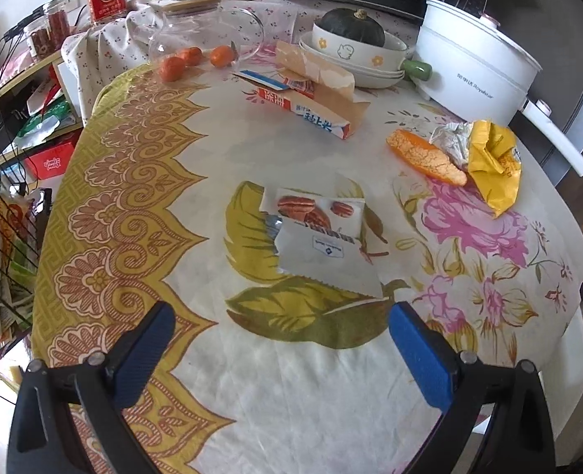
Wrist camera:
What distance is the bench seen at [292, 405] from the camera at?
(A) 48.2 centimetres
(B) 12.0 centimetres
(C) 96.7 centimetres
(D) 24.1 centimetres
(B) 12.0 centimetres

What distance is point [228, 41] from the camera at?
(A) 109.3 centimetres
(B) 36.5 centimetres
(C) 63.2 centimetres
(B) 36.5 centimetres

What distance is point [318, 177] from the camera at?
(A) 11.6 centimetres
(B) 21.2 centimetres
(B) 21.2 centimetres

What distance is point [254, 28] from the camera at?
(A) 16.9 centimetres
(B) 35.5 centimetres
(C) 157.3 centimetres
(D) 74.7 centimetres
(B) 35.5 centimetres

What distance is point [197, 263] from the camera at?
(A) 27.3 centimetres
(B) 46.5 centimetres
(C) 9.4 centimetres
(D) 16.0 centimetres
(D) 16.0 centimetres

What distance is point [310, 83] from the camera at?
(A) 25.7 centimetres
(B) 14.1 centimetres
(A) 25.7 centimetres

